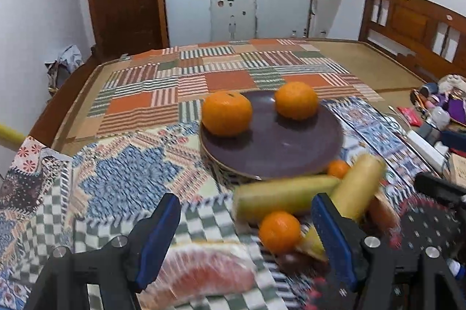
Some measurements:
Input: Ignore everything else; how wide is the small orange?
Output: ~36 mm
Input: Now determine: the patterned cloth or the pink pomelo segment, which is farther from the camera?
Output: The patterned cloth
